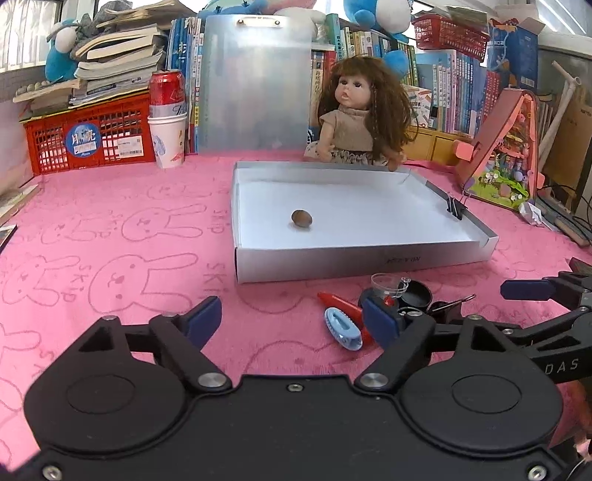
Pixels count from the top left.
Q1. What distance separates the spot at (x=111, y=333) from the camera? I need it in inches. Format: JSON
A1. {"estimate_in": 2.9}

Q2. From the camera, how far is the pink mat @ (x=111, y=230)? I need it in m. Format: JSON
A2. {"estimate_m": 0.277}

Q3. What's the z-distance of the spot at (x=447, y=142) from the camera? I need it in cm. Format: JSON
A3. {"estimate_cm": 59.0}

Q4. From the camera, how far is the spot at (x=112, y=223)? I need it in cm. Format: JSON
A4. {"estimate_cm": 29.0}

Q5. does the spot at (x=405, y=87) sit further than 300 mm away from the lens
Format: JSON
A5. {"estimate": true}

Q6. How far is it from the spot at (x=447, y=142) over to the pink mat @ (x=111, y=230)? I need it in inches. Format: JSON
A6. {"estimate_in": 28.1}

